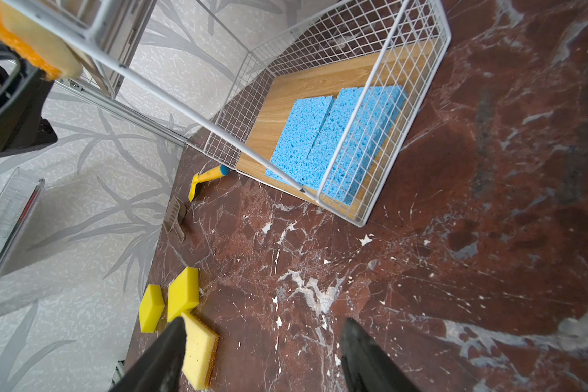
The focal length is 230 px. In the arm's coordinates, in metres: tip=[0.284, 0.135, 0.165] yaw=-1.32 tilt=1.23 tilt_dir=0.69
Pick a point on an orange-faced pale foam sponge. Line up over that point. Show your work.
Orange-faced pale foam sponge: at (9, 26)
Spot straight below the gripper: (407, 336)
Offset right in the picture ≈ -0.022 m
Offset up in the picture ≈ 0.103 m
Picture right, in the arm's axes = (cos(yaw), sin(yaw)) = (cos(-1.32), sin(-1.32)) = (0.248, -0.969)
Picture up, in the arm's axes = (-sin(yaw), cos(yaw)) = (0.969, 0.248)
Move = offset right · picture right + offset up · picture up = -0.022 · (0.248, -0.969) + 0.103 · (0.969, 0.248) = (0.094, 0.047) m
Goal = tip + move = (0.284, 0.135) + (0.094, 0.047) = (0.378, 0.182) m
Length of the move = √(0.094² + 0.047²) = 0.105 m
Lined up before moving (within 0.02 m)? 0.105 ≥ 0.02, so no
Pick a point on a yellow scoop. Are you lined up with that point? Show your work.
Yellow scoop: at (218, 172)
Spot straight below the gripper: (407, 336)
Offset right in the picture ≈ -0.282 m
Offset up in the picture ≈ 0.305 m
Picture right, in the arm's axes = (cos(yaw), sin(yaw)) = (cos(-1.32), sin(-1.32)) = (0.248, -0.969)
Picture up, in the arm's axes = (-sin(yaw), cos(yaw)) = (0.969, 0.248)
Move = offset right · picture right + offset up · picture up = -0.282 · (0.248, -0.969) + 0.305 · (0.969, 0.248) = (0.226, 0.349) m
Goal = tip + move = (0.284, 0.135) + (0.226, 0.349) = (0.510, 0.484) m
Length of the move = √(0.226² + 0.349²) = 0.416 m
Lined up (within 0.02 m)? 0.416 ≥ 0.02, so no
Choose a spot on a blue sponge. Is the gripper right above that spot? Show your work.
Blue sponge: at (310, 110)
Spot straight below the gripper: (407, 336)
Offset right in the picture ≈ -0.032 m
Offset up in the picture ≈ 0.259 m
Picture right, in the arm's axes = (cos(yaw), sin(yaw)) = (cos(-1.32), sin(-1.32)) = (0.248, -0.969)
Picture up, in the arm's axes = (-sin(yaw), cos(yaw)) = (0.969, 0.248)
Move = offset right · picture right + offset up · picture up = -0.032 · (0.248, -0.969) + 0.259 · (0.969, 0.248) = (0.243, 0.095) m
Goal = tip + move = (0.284, 0.135) + (0.243, 0.095) = (0.527, 0.230) m
Length of the move = √(0.243² + 0.095²) = 0.261 m
Lined up (within 0.02 m)? 0.261 ≥ 0.02, so no
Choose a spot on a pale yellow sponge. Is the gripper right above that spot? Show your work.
Pale yellow sponge: at (202, 339)
Spot straight below the gripper: (407, 336)
Offset right in the picture ≈ -0.292 m
Offset up in the picture ≈ 0.005 m
Picture right, in the arm's axes = (cos(yaw), sin(yaw)) = (cos(-1.32), sin(-1.32)) = (0.248, -0.969)
Picture up, in the arm's axes = (-sin(yaw), cos(yaw)) = (0.969, 0.248)
Move = offset right · picture right + offset up · picture up = -0.292 · (0.248, -0.969) + 0.005 · (0.969, 0.248) = (-0.068, 0.284) m
Goal = tip + move = (0.284, 0.135) + (-0.068, 0.284) = (0.216, 0.419) m
Length of the move = √((-0.068)² + 0.284²) = 0.292 m
Lined up (within 0.02 m)? 0.292 ≥ 0.02, so no
